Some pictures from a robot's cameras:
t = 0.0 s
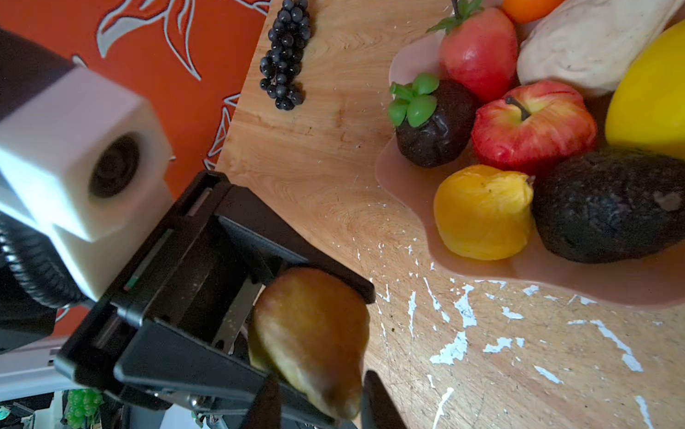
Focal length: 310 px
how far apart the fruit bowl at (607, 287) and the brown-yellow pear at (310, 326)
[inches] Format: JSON {"result_in": 6.1}
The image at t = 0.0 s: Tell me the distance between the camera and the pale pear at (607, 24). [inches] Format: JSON {"result_in": 7.2}
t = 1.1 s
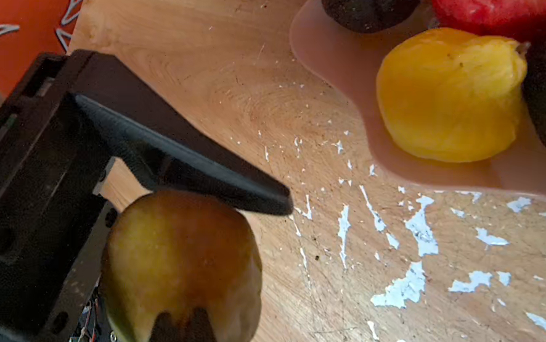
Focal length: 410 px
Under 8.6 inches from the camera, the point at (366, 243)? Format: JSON {"result": false}
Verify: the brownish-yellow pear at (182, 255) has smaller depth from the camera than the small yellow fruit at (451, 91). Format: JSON {"result": true}
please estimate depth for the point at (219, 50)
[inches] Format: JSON {"result_in": 15.5}
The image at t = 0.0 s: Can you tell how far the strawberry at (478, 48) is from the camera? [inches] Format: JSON {"result_in": 8.8}
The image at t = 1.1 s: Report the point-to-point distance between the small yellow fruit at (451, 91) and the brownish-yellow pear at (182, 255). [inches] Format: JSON {"result_in": 5.1}
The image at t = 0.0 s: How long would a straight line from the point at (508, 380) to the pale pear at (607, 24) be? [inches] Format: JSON {"result_in": 8.8}
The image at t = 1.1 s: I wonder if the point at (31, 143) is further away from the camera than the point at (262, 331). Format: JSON {"result": false}
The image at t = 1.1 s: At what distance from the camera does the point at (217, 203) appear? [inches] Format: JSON {"result_in": 5.2}
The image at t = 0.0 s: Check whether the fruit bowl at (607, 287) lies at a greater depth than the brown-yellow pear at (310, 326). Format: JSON {"result": true}
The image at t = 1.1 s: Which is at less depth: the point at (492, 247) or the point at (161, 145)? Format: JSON {"result": "point at (161, 145)"}
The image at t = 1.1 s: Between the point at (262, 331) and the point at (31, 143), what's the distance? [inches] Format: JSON {"result_in": 10.2}
